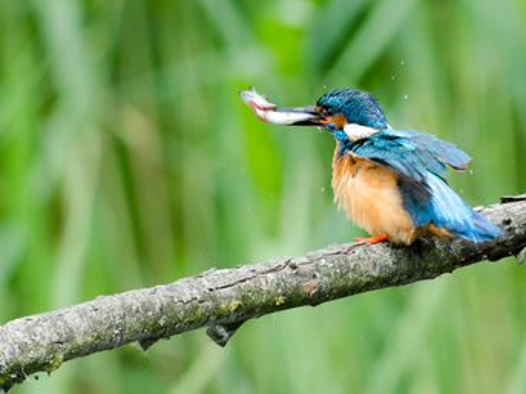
[INFO] the kingfisher @ [387, 170] real width: 2.2 inches
[INFO] the kingfisher @ [387, 170] depth: 20.4 inches
